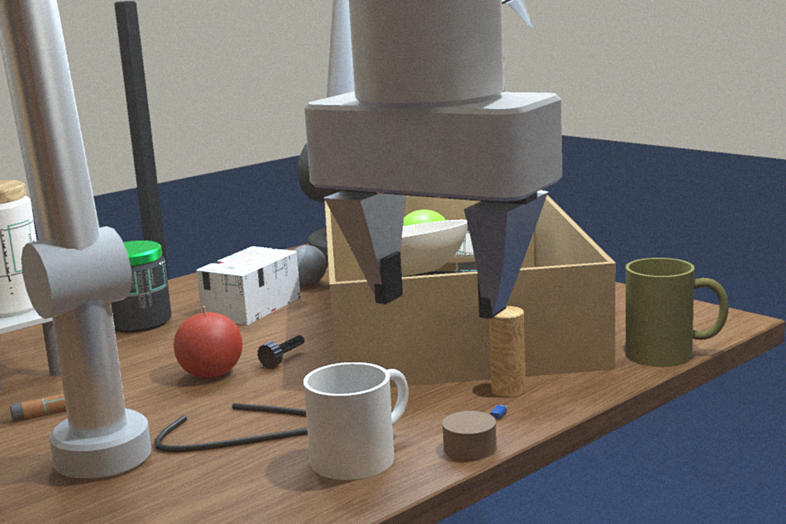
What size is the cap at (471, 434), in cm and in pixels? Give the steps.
Real size ≈ 4.7 cm
Opposite edges: (443, 436), (496, 434)
Size in pixels = √((496 − 443)² + (436 − 434)²) = 53 px
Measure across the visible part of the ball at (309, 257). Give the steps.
Real size ≈ 5.4 cm
Opposite edges: (307, 244), (314, 282)
Size in pixels = √((314 − 307)² + (282 − 244)²) = 39 px
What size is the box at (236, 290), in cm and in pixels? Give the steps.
Real size ≈ 14.1 cm
Opposite edges: (200, 306), (297, 265)
Size in pixels = √((297 − 200)² + (306 − 265)²) = 105 px
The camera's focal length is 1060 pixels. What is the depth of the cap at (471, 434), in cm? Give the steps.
Distance from the camera = focal length × real size ÷ size in pixels = 1060 × 4.7 ÷ 53 = 94.0 cm
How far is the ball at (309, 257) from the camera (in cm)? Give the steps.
Distance from the camera = focal length × real size ÷ size in pixels = 1060 × 5.4 ÷ 39 = 146.8 cm
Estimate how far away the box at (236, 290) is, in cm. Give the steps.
Distance from the camera = focal length × real size ÷ size in pixels = 1060 × 14.1 ÷ 105 = 142.3 cm
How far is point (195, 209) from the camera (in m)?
5.295
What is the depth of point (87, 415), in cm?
96.6
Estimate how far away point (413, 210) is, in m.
1.491
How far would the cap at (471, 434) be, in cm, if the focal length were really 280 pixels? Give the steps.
Distance from the camera = focal length × real size ÷ size in pixels = 280 × 4.7 ÷ 53 = 24.8 cm
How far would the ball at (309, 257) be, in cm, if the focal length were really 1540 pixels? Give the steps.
Distance from the camera = focal length × real size ÷ size in pixels = 1540 × 5.4 ÷ 39 = 213.2 cm
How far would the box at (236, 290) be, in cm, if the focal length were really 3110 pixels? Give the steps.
Distance from the camera = focal length × real size ÷ size in pixels = 3110 × 14.1 ÷ 105 = 417.6 cm
